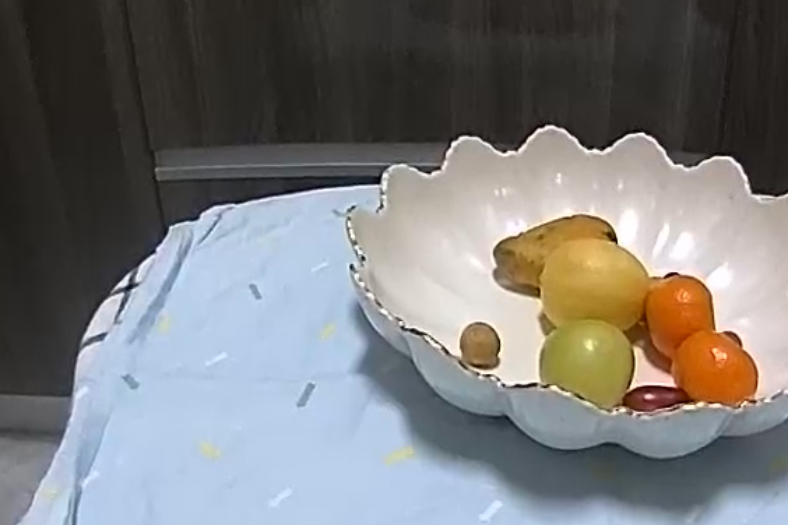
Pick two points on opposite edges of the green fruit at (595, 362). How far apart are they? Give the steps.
Physical size ≈ 4.6 cm
Endpoints: (545, 342), (632, 378)
Apparent size = √((632 − 545)² + (378 − 342)²) = 94 px
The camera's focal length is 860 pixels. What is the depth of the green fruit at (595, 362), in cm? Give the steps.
Depth = focal length × physical size ÷ apparent size = 860 × 4.6 ÷ 94 = 42.1 cm
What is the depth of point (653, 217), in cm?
52.4
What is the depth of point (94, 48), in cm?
80.2
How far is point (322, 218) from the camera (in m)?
0.602
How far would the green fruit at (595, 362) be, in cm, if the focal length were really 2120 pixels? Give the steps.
Depth = focal length × physical size ÷ apparent size = 2120 × 4.6 ÷ 94 = 103.7 cm
